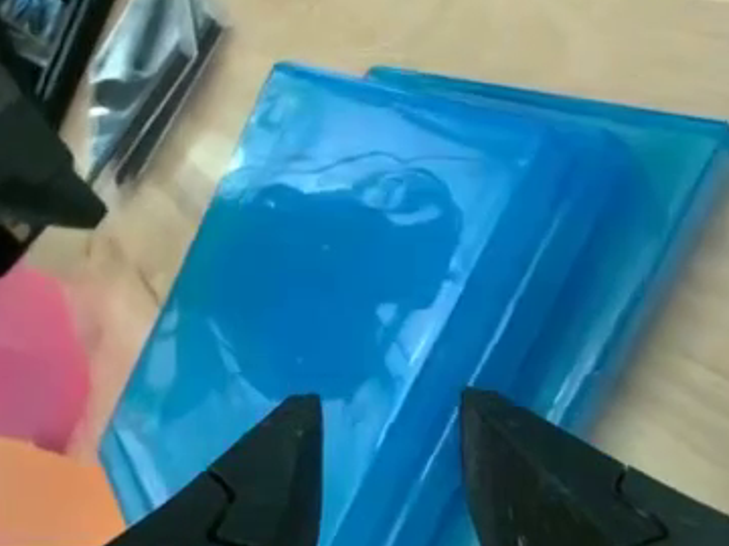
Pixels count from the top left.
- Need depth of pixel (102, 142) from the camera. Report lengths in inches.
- approx. 17.4 in
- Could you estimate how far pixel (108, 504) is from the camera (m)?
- approx. 0.289 m
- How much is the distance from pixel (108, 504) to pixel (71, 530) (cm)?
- approx. 2.9 cm
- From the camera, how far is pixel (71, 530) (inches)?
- approx. 10.3 in
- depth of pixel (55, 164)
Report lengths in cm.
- approx. 23.0 cm
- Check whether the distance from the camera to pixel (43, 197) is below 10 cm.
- no
